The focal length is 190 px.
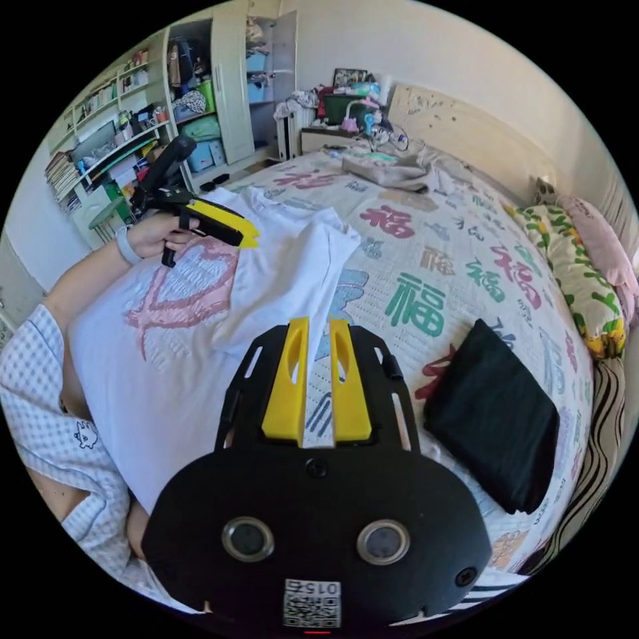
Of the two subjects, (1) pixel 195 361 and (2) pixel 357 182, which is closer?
(1) pixel 195 361

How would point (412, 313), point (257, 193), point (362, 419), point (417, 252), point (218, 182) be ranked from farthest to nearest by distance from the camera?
point (218, 182), point (257, 193), point (417, 252), point (412, 313), point (362, 419)

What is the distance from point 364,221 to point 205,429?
19.93 inches

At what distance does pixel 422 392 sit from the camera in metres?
0.224

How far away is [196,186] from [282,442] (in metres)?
2.565

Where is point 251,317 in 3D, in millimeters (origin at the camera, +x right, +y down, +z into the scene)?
(-101, -8, 273)

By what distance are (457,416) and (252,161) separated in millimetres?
2962

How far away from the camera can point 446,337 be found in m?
0.259

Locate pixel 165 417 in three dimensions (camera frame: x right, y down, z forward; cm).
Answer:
(-22.4, 13.8, 19.9)

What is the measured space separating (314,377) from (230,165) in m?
2.685

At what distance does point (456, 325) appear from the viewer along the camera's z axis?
26.6 cm

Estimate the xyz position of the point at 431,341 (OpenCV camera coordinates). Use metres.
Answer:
(0.174, 0.028, 0.256)

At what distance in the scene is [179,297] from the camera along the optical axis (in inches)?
11.66

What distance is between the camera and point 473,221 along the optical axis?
46.4cm

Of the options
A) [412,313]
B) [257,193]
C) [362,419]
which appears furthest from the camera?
[257,193]

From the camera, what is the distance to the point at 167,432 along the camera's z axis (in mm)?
189

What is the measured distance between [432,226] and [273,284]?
1.429 ft

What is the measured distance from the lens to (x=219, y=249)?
1.139 feet

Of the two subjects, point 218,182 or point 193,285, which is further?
point 218,182

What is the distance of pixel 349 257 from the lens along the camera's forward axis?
337mm

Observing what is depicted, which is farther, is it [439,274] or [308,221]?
[308,221]

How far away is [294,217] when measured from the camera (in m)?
0.402

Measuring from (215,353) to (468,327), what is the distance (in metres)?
0.412
